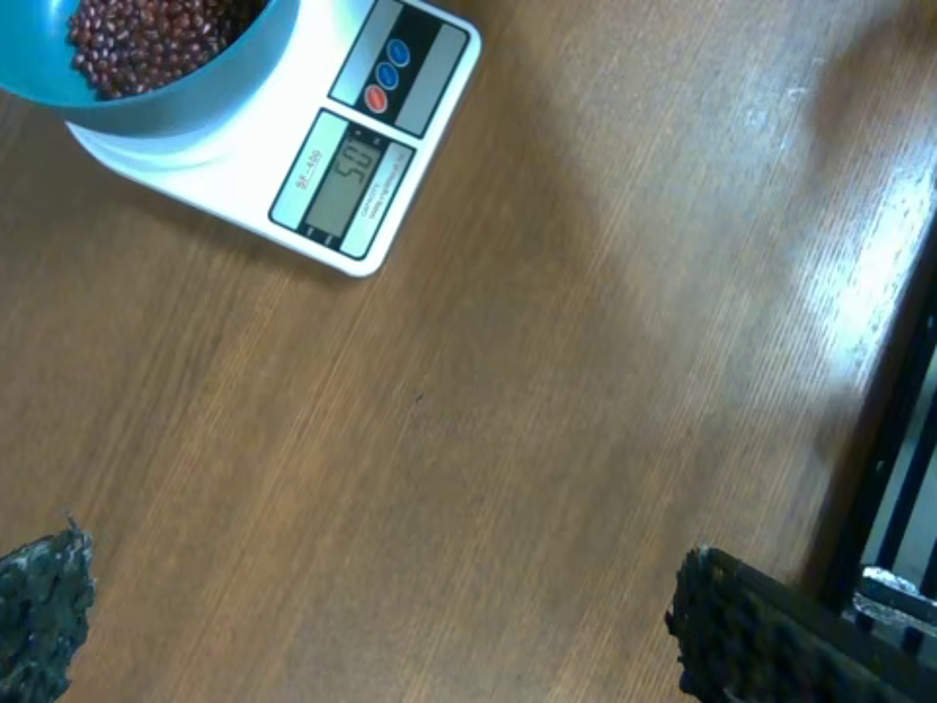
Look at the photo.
[request] lateral delta fingertips to the scale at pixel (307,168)
[reply] 1.8 in left
[request] Does the hand's line of travel pass the display at a distance of 2 in or less?
[reply] yes
[request] Could you work out how far sideways the hand has to go to line up with the bowl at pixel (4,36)?
[reply] 7.2 in left
[request] Is it an upward or downward move in the gripper's image to point at the scale?
[reply] up
